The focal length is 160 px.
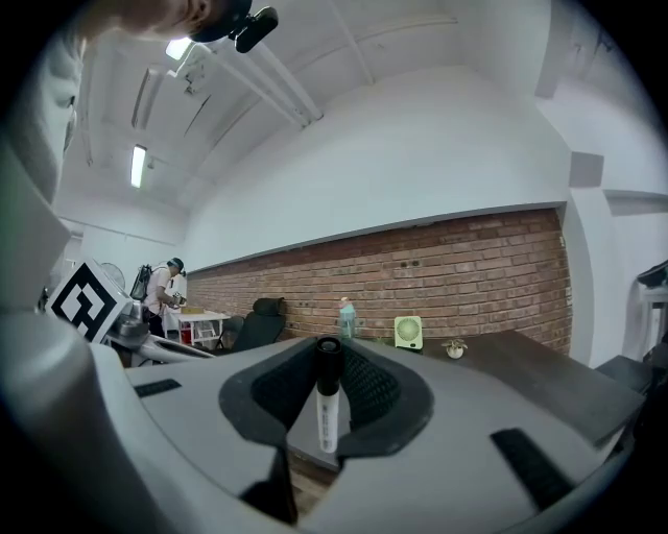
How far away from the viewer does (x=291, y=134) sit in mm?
1515

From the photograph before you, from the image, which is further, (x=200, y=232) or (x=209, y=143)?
(x=200, y=232)

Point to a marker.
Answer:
(328,394)

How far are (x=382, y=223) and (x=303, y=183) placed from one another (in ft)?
2.638

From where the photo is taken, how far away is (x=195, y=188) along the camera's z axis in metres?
2.691

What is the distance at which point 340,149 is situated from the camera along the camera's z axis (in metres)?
1.120

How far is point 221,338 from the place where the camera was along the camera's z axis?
1570 mm

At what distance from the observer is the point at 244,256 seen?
1.535m

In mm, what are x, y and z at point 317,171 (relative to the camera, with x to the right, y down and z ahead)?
(-124, -767, 1199)

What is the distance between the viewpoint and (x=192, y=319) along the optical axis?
1367 millimetres

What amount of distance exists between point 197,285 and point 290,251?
2.741 metres

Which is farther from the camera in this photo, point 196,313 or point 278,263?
point 196,313

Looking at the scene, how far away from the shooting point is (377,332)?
942mm

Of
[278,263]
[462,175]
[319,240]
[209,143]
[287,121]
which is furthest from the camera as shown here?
[209,143]

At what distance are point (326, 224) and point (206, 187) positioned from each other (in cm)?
350.6

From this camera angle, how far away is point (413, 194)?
2.669 ft

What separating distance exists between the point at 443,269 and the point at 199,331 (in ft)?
7.862

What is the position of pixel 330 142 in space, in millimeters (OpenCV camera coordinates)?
(-21, -1072, 1191)
